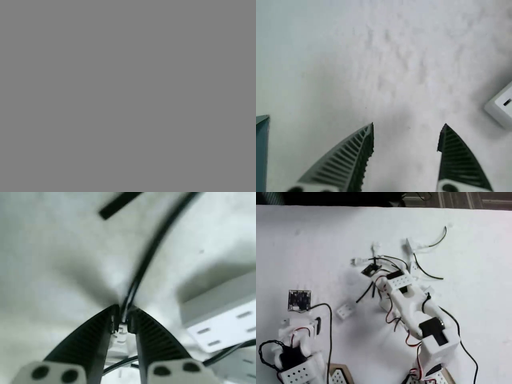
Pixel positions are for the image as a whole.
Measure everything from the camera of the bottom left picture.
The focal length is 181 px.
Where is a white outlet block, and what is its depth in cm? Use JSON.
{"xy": [224, 320], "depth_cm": 9.9}
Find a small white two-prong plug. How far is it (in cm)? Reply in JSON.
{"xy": [119, 336], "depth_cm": 12.9}
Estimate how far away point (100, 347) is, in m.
0.094
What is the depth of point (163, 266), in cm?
10.1
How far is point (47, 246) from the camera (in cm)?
10.0
